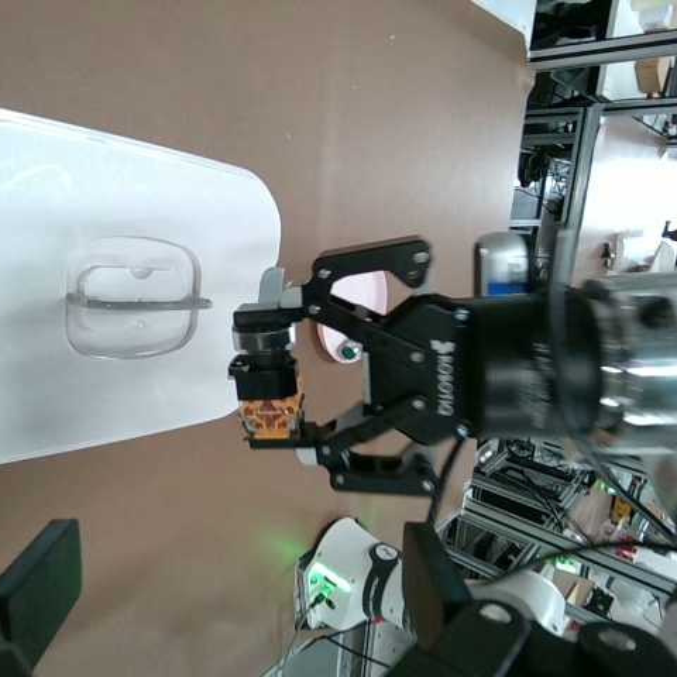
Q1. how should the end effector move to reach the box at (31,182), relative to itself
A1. That's 5.9 inches left, 6.0 inches up and 8.2 inches forward.

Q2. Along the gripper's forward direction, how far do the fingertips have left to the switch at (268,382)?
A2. Around 5.7 inches forward.

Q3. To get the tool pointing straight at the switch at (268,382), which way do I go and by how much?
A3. 0.3 inches right and 1.1 inches up.

